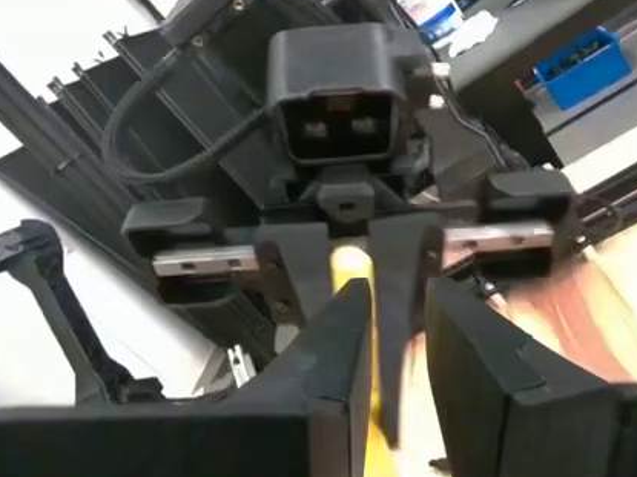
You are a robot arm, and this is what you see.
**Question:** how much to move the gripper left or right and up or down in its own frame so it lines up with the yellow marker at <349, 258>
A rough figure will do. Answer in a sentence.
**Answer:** Aligning the claw with the yellow marker at <349, 258> in the gripper's frame takes 1 cm to the left and 3 cm down.

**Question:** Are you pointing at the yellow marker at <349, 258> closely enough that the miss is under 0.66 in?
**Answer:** no

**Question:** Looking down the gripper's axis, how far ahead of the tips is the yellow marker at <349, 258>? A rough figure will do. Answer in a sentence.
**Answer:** Only counting the approach direction, the yellow marker at <349, 258> is forward of the fingertip plane by 8 cm.

